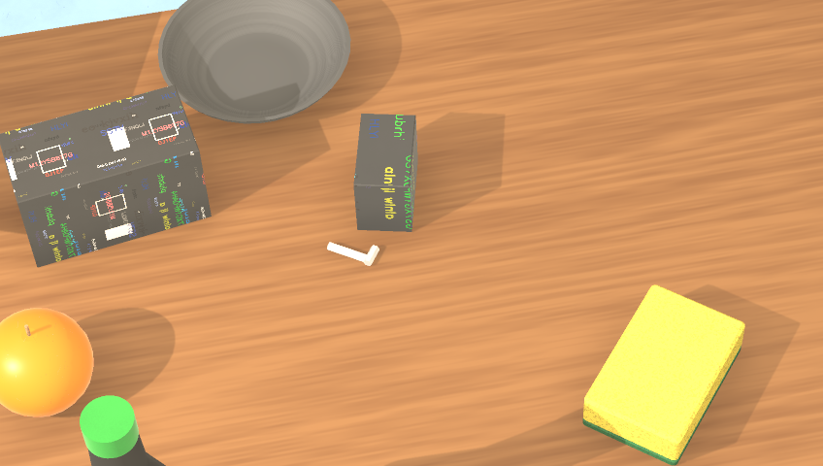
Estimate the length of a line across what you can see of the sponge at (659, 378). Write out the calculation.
True span: about 11.0 cm
Endpoints: (623, 443), (701, 304)
Span in the image = sqrt((701 - 623)^2 + (443 - 304)^2) = 159 px
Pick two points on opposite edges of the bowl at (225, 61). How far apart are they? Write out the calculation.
True span: about 14.0 cm
Endpoints: (159, 61), (346, 61)
Span in the image = 346 - 159 = 187 px
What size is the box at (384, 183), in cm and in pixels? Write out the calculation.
True span: about 8.3 cm
Endpoints: (380, 230), (390, 115)
Span in the image = sqrt((390 - 380)^2 + (230 - 115)^2) = 115 px
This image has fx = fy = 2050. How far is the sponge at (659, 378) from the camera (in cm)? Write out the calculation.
Depth = focal length * true span / span in the image = 2050 * 11.0 / 159 = 141.8 cm
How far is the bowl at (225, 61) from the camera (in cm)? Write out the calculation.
Depth = focal length * true span / span in the image = 2050 * 14.0 / 187 = 153.5 cm
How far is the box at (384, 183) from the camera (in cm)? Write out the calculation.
Depth = focal length * true span / span in the image = 2050 * 8.3 / 115 = 148.0 cm
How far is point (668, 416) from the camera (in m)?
1.339
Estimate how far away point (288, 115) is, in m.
1.499
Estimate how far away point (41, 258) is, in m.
1.456
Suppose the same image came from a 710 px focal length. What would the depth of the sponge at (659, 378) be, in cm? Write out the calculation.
Depth = focal length * true span / span in the image = 710 * 11.0 / 159 = 49.1 cm
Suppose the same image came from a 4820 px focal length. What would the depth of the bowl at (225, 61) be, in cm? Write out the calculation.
Depth = focal length * true span / span in the image = 4820 * 14.0 / 187 = 360.9 cm
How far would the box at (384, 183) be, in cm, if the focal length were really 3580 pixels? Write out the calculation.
Depth = focal length * true span / span in the image = 3580 * 8.3 / 115 = 258.4 cm
